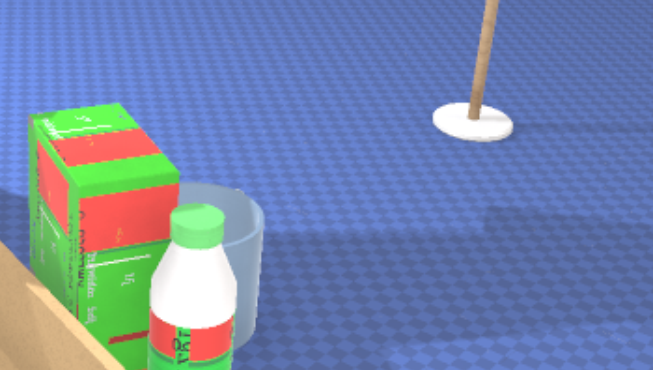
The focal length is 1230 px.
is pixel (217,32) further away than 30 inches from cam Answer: yes
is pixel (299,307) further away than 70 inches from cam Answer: no
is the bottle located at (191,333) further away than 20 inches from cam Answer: yes
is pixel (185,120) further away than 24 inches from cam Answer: yes
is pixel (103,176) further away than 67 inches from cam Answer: no
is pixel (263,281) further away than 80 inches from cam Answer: no
